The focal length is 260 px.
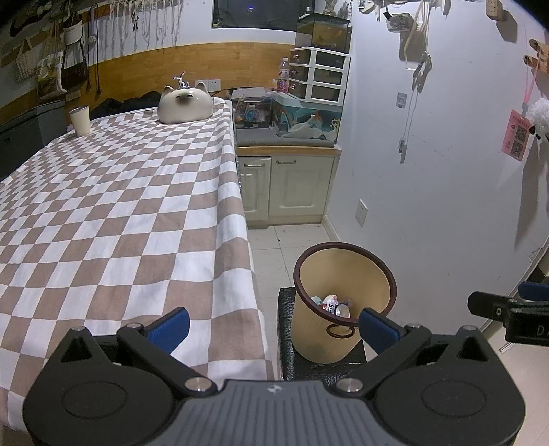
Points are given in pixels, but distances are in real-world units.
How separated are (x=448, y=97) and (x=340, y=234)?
925 millimetres

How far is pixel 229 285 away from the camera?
200 mm

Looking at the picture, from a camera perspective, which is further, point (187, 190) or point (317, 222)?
point (317, 222)

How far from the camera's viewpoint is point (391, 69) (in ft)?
2.30

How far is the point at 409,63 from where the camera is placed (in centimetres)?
59.3

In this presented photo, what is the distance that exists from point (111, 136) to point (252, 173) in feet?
2.50

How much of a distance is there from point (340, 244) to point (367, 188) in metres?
0.52

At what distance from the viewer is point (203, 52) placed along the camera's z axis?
1.22 meters

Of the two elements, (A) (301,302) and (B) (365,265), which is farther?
(B) (365,265)

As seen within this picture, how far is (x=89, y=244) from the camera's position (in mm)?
238

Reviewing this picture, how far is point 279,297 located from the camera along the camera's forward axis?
862 millimetres

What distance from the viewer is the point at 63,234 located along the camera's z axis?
24.8 cm

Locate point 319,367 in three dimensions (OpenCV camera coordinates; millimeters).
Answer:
(124, 323, 651)

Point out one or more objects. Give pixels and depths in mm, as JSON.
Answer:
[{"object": "checkered table", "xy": [113, 220], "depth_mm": 276}]

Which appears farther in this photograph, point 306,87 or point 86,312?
point 306,87

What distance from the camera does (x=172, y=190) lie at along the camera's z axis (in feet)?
1.10

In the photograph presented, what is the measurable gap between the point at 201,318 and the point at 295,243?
4.123ft

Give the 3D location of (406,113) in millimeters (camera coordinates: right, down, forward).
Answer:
(450, -469, 701)
